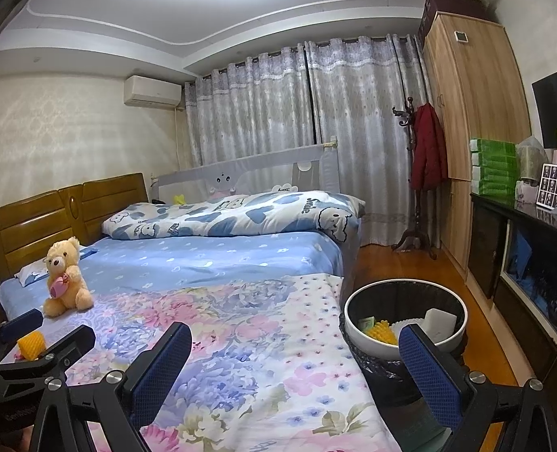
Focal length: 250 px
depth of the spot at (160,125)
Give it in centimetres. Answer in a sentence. The range from the camera to the spot at (160,125) is 268 cm.
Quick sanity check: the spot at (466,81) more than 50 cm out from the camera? Yes.
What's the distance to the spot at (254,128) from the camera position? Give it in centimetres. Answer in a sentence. The camera sees the spot at (254,128) at a depth of 259 cm.
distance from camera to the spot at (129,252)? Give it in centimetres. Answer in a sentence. The depth at the spot at (129,252) is 130 cm.
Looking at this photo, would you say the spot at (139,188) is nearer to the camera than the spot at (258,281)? No.
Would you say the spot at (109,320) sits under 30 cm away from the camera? No.
